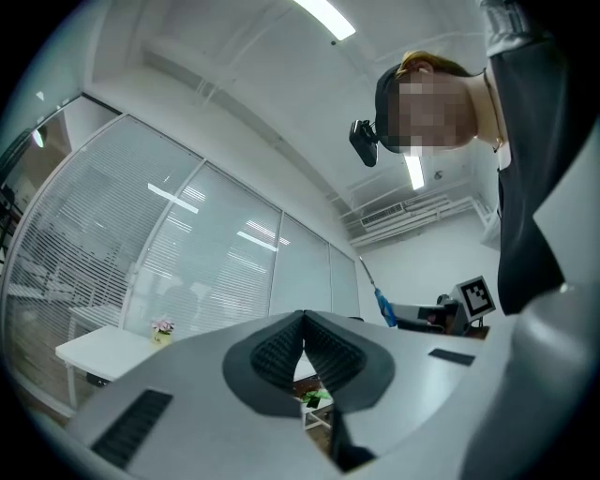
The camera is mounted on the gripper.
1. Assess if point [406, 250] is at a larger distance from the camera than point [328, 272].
yes
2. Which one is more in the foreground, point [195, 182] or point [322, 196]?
point [195, 182]
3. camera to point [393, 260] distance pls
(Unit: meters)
2.66
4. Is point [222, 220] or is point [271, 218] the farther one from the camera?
point [271, 218]
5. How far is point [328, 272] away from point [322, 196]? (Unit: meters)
1.57
